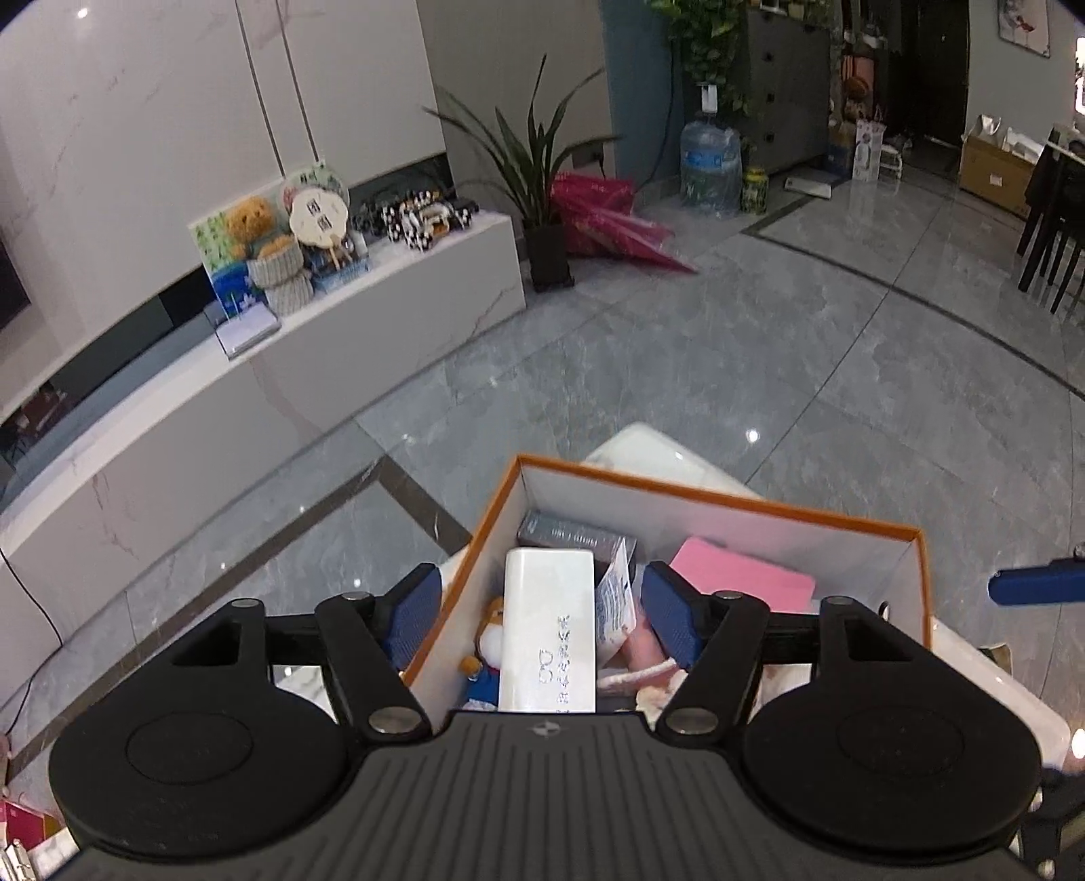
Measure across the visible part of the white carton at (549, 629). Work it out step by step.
Physical span ≈ 5.7 cm
Endpoints: (502, 629), (595, 629)
Span in the image = 595 − 502 = 93 px
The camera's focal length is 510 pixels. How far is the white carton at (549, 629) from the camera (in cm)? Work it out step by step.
Depth = focal length × physical span ÷ span in the image = 510 × 5.7 ÷ 93 = 31.3 cm
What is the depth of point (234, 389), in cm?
98.0
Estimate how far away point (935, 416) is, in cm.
98.4
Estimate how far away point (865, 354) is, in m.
1.169
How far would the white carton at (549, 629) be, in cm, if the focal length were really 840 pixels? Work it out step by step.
Depth = focal length × physical span ÷ span in the image = 840 × 5.7 ÷ 93 = 51.5 cm
